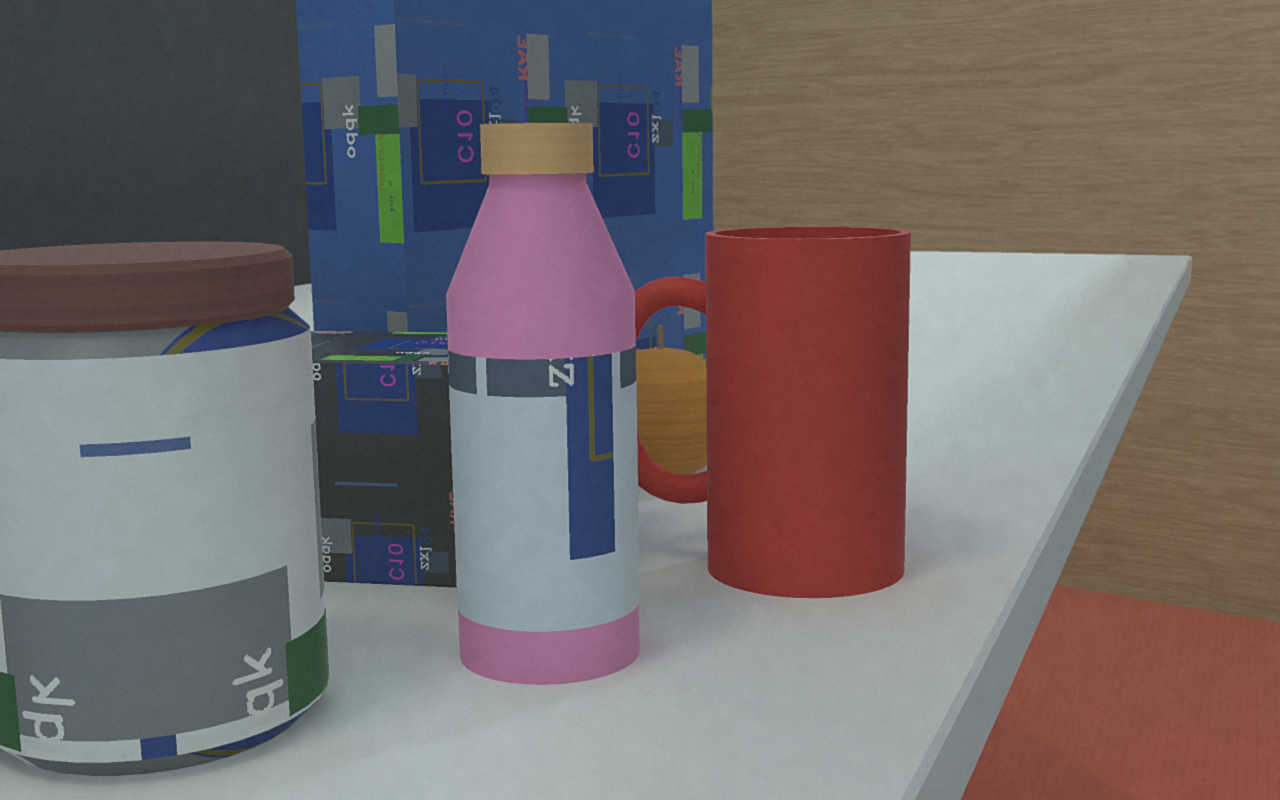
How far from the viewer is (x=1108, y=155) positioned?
3034 mm

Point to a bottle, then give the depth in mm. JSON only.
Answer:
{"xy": [543, 420], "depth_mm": 375}

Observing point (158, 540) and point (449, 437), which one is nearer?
point (158, 540)

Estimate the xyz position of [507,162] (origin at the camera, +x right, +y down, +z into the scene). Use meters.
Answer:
(-0.034, -0.062, 0.375)

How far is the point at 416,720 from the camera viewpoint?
36.5cm

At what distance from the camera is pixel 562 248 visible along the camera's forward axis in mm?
374

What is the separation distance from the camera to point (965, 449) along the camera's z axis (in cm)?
67.3

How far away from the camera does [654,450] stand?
23.47 inches

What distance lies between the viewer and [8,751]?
336 millimetres

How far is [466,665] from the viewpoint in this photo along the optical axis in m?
0.400

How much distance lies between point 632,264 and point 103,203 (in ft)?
2.496

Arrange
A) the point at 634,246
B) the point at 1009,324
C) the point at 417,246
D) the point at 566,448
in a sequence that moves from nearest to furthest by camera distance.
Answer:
the point at 566,448 < the point at 417,246 < the point at 634,246 < the point at 1009,324

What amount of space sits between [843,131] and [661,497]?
3.006 m

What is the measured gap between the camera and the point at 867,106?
3.340 m

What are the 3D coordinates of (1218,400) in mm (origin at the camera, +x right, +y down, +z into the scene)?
(1192, 1, 2978)

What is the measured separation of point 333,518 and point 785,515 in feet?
0.488

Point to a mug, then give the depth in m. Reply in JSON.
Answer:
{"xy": [799, 407], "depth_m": 0.447}

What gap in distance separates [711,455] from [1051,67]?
2.832 m

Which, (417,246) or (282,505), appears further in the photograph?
(417,246)
